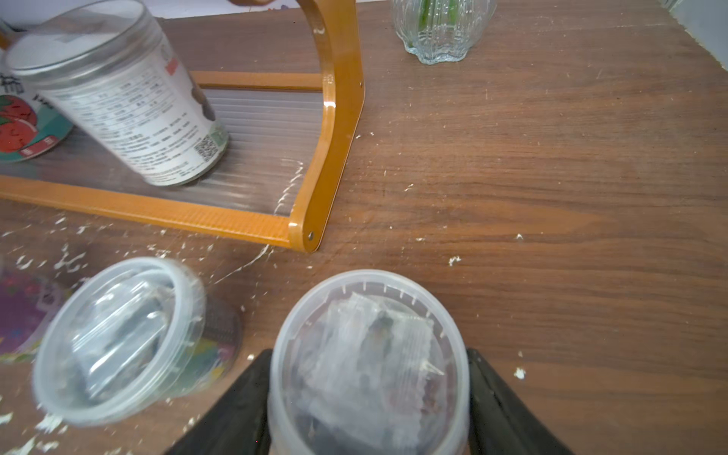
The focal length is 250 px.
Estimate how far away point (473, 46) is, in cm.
31.5
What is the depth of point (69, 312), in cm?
12.4
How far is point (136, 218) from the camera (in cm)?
21.3
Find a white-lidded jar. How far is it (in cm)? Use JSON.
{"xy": [97, 59], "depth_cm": 14.8}
